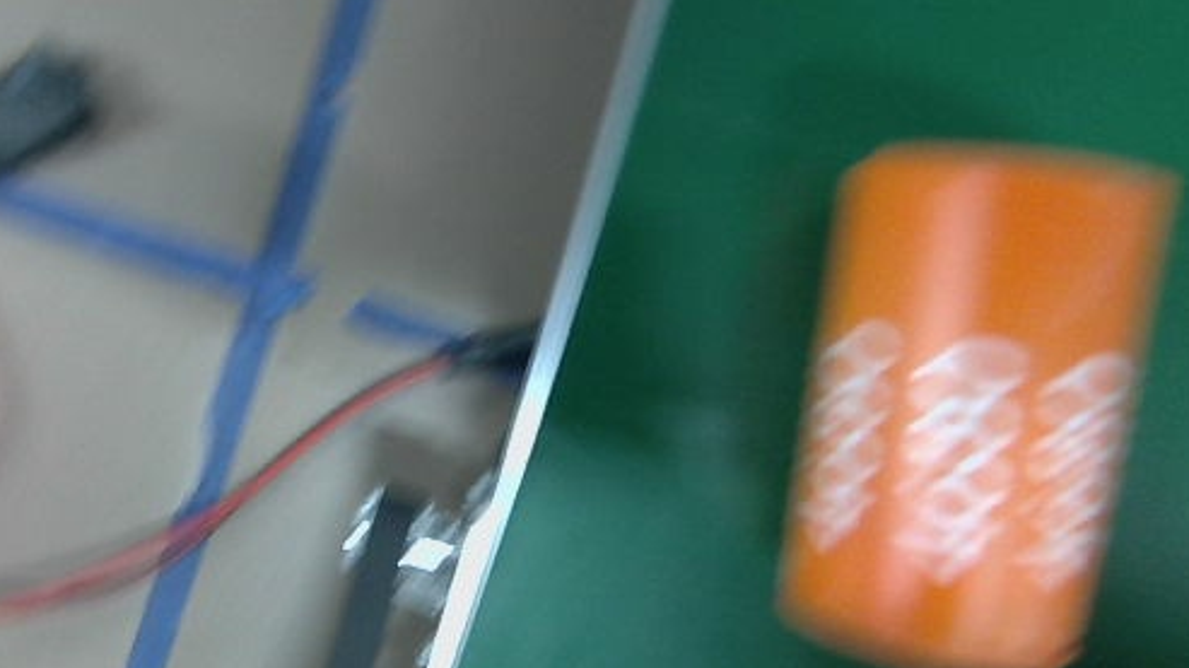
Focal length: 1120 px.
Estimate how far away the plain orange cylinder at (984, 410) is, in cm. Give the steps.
True size ≈ 5.5 cm
Endpoints: (811, 375), (1125, 439)
Size in pixels = √((1125 − 811)² + (439 − 375)²) = 320 px
Distance = focal length × true size ÷ size in pixels = 1120 × 5.5 ÷ 320 = 19.2 cm
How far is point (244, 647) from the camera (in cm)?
30.0
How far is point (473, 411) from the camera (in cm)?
28.7
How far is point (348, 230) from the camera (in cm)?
28.1
